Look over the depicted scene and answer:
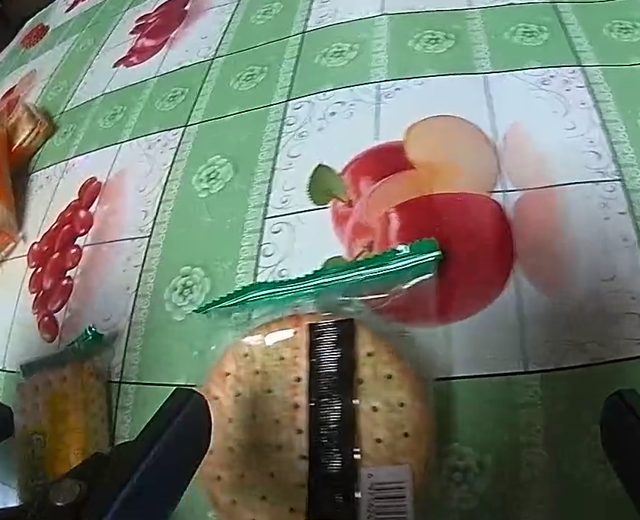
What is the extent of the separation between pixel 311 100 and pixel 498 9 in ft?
0.367

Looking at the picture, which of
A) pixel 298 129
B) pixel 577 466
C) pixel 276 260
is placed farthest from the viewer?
pixel 298 129

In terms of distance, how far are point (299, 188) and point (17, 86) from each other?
1.324 ft

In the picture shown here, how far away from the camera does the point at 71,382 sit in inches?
6.41

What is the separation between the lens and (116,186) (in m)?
0.235

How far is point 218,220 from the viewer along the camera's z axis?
197 mm

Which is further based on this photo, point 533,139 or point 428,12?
point 428,12

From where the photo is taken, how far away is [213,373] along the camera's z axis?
0.145 metres

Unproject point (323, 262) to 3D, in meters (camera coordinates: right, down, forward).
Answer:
(0.001, 0.001, 0.169)

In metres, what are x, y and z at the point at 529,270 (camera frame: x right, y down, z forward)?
(0.068, 0.004, 0.143)

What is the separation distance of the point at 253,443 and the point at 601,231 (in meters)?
0.132

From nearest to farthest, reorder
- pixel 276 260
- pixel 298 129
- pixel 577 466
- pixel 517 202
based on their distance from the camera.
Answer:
pixel 577 466 < pixel 517 202 < pixel 276 260 < pixel 298 129

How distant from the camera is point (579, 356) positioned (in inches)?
4.91

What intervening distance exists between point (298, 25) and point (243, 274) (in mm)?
161

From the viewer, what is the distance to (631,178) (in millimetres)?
144

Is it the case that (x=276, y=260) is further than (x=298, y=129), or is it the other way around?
(x=298, y=129)

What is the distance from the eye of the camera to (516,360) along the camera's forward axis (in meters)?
0.132

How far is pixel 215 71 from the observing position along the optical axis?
0.843ft

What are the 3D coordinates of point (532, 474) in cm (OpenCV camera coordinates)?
(5.8, 6.2, 11.4)

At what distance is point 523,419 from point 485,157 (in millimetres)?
99

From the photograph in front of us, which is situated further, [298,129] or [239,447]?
[298,129]

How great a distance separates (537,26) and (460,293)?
0.151 meters

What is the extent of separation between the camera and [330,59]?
0.741 ft
